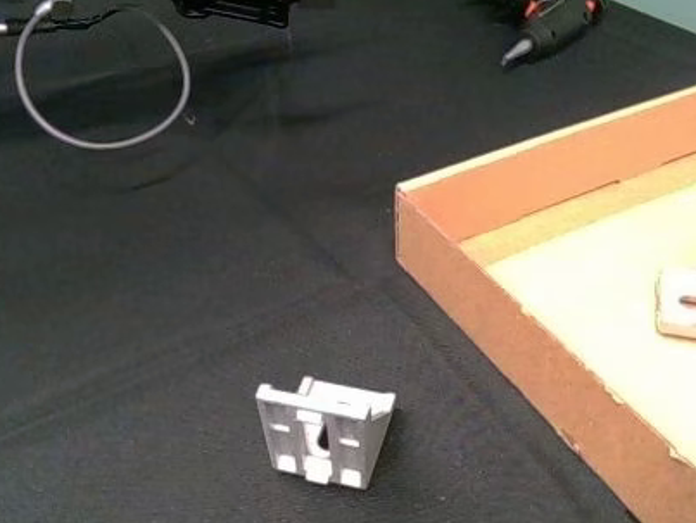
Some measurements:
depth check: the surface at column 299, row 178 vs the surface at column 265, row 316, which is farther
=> the surface at column 299, row 178
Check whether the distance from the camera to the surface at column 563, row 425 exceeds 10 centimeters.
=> Yes
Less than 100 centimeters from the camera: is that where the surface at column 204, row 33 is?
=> Yes
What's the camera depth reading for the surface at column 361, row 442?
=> Close to 20.6 centimeters.
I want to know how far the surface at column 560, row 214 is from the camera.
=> About 33.7 centimeters.
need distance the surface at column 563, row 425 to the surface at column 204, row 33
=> They're about 41.4 centimeters apart.
